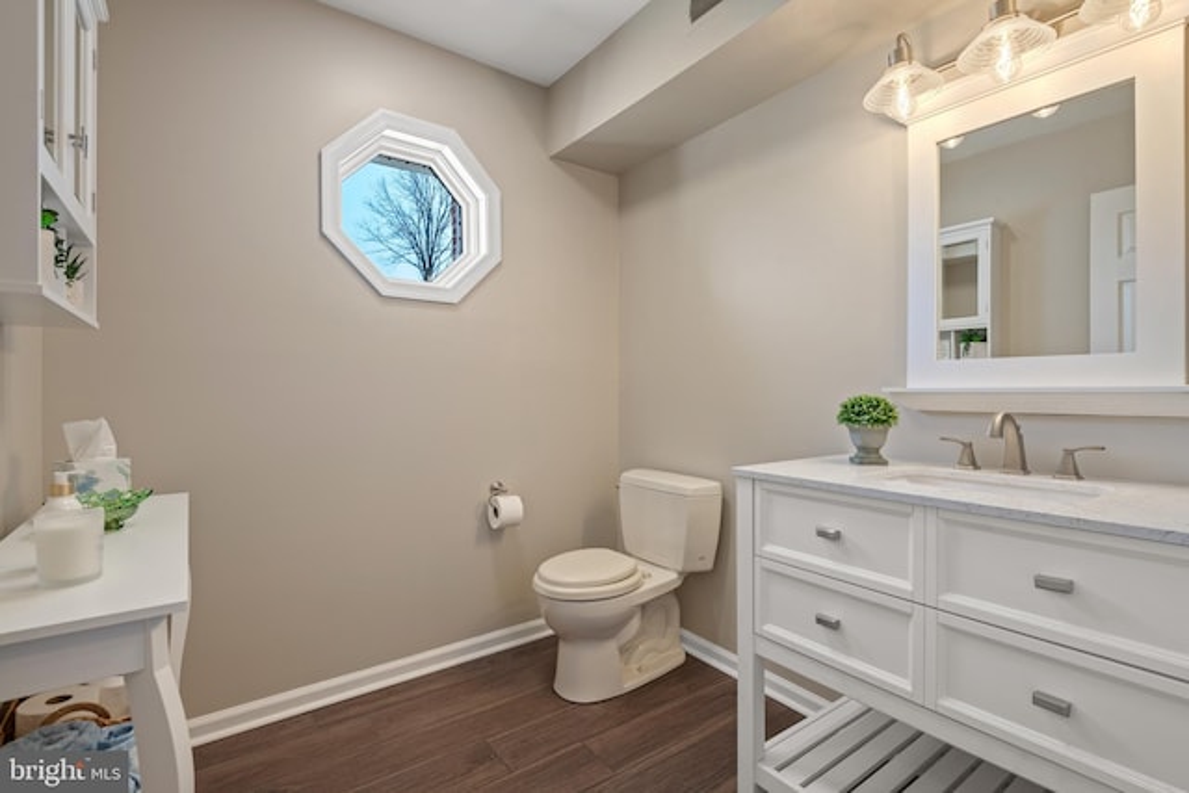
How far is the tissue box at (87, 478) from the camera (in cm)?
135.4
